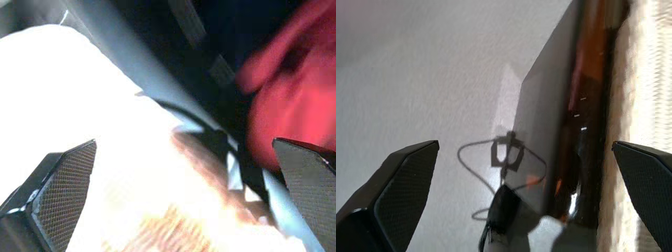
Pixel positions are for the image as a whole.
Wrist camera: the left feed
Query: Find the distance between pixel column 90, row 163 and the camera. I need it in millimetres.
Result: 104 millimetres
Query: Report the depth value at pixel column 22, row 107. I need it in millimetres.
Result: 177 millimetres
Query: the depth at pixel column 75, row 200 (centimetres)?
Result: 8.6 centimetres
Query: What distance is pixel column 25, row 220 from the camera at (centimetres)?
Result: 6.0 centimetres
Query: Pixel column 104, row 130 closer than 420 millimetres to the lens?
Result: Yes
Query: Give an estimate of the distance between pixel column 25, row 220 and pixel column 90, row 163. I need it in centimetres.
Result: 4.5 centimetres
